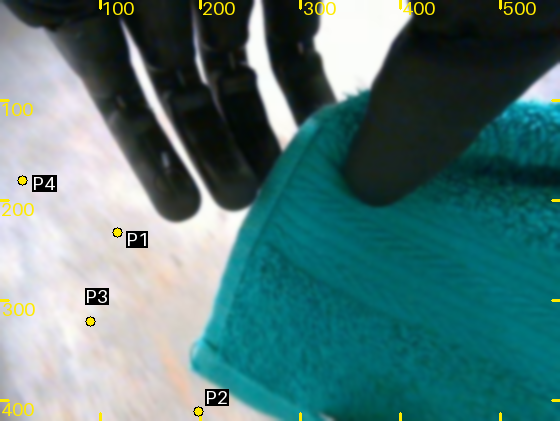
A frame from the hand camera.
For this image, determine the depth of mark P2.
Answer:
I'd estimate 46.7 cm.
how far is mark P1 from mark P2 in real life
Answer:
Estimated: 31.1 cm.
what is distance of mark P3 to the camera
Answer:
Roughly 54.3 cm.
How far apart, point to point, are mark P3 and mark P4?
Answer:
About 33.5 cm apart.
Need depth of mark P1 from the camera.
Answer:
The depth is 61.4 cm.
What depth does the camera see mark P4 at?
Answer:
The camera is 69.3 cm from mark P4.
